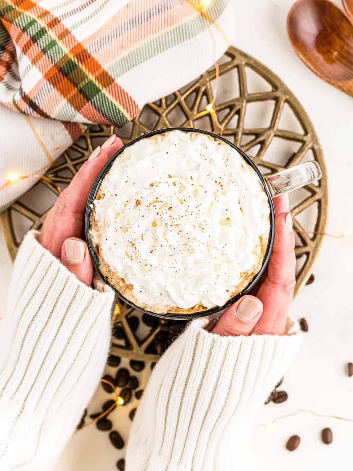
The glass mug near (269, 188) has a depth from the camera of 30 cm.
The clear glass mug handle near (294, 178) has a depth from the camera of 30 cm.
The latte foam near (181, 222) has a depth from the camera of 28 cm.
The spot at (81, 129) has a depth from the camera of 35 cm.
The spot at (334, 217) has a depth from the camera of 38 cm.
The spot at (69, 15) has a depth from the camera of 34 cm.
